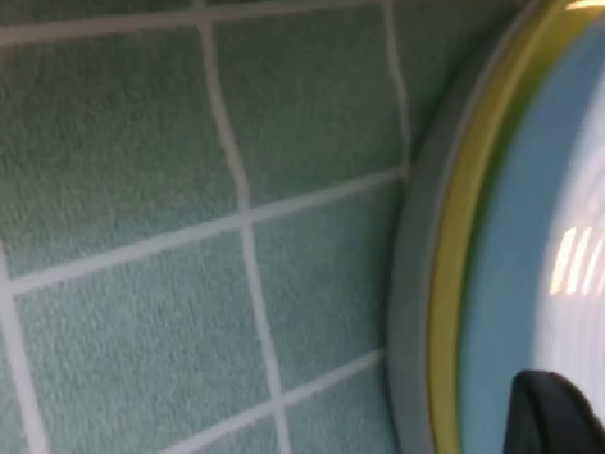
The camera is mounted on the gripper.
I need to know if the spot at pixel column 514, row 51 is closer than 400 mm to the camera.
Answer: yep
I need to know if the spot at pixel column 492, row 107 is closer than 100 mm to the camera.
Answer: nope
I need to know if the spot at pixel column 304, row 44 is closer than 100 mm to the camera.
Answer: nope
I need to know if the spot at pixel column 44, row 0 is closer than 100 mm to the camera.
Answer: nope
I need to know if the spot at pixel column 13, row 186 is closer than 87 mm to the camera.
Answer: nope
